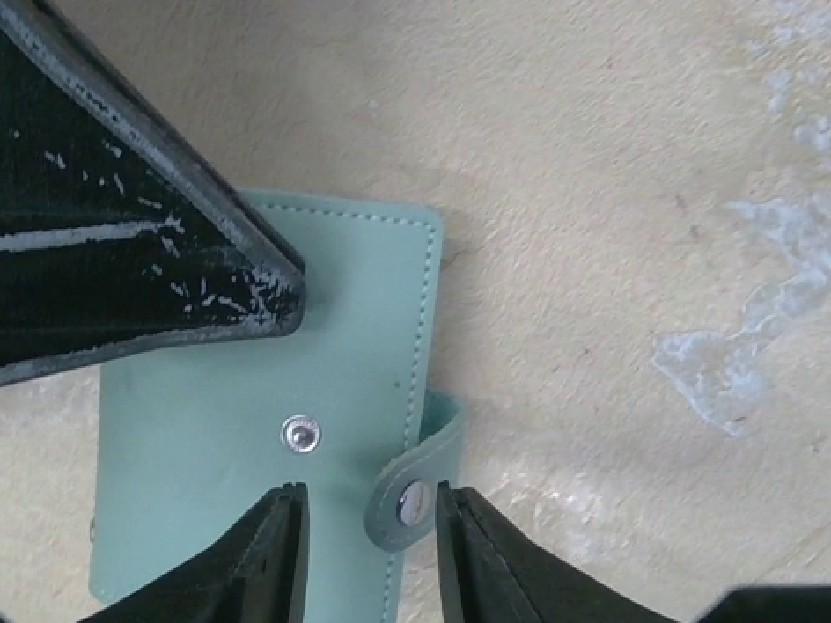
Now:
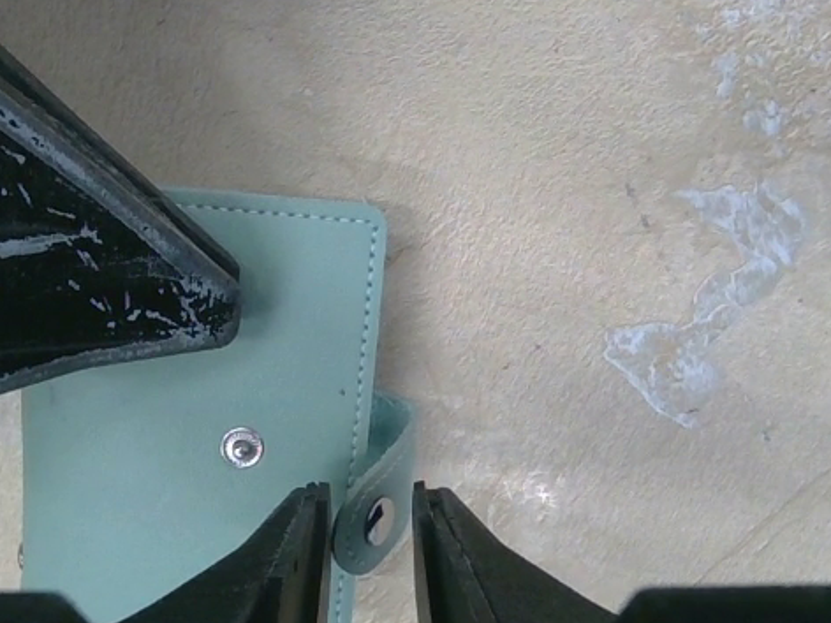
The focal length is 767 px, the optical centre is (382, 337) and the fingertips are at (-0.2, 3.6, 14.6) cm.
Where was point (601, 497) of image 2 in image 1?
[647, 501]
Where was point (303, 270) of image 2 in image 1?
[364, 267]
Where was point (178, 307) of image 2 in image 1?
[248, 294]
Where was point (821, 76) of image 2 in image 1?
out of view
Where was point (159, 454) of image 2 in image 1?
[223, 437]
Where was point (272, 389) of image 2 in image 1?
[331, 380]
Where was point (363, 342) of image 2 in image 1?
[418, 337]
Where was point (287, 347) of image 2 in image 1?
[347, 340]
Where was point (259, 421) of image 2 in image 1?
[318, 409]
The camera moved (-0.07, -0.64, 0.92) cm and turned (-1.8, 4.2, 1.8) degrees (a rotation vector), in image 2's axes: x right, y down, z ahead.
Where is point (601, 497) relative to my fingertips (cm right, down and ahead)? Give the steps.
Same point in image 1: (647, 501)
Lens distortion: small
Corrected for the turn = (647, 501) rotated by (1.8, -4.2, -1.8) degrees = (589, 465)
Disparity in y = 465 - 497 = -32 px
Pixels from centre = 465 - 337 = 128 px
Depth = (focal length * move down - pixels from centre * move ahead) / disparity = (767 * (-0.64) - 128 * 0.92) / (-32) = (-490.88 - 117.76) / (-32) = -608.64 / (-32) = 19.0 cm
Right of the camera = (x - centre x) * depth / focal length = (601 - 382) * 19.0 / 767 = 5.4 cm
Down from the camera = (y - centre y) * depth / focal length = (497 - 337) * 19.0 / 767 = 4.0 cm
Offset = (right, down, depth) - fingertips = (5.4, 4.0, 19.0) - (-0.2, 3.6, 14.6) = (5.6, 0.4, 4.4) cm
Is that point where the fingertips would close? no
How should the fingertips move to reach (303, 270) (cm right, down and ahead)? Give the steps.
Same point in image 1: (364, 267)
Lens distortion: small
Corrected for the turn = (364, 267) rotated by (1.8, -4.2, -1.8) degrees = (305, 244)
Disparity in y = 244 - 270 = -26 px
Pixels from centre = 244 - 337 = -93 px
Depth = (focal length * move down - pixels from centre * move ahead) / disparity = (767 * (-0.64) - (-93) * 0.92) / (-26) = (-490.88 - (-85.56)) / (-26) = -405.32 / (-26) = 15.6 cm
Right of the camera = (x - centre x) * depth / focal length = (303 - 382) * 15.6 / 767 = -1.6 cm
Down from the camera = (y - centre y) * depth / focal length = (270 - 337) * 15.6 / 767 = -1.4 cm
Offset = (right, down, depth) - fingertips = (-1.6, -1.4, 15.6) - (-0.2, 3.6, 14.6) = (-1.4, -5.0, 1.0) cm
Is that point where the fingertips would close? no
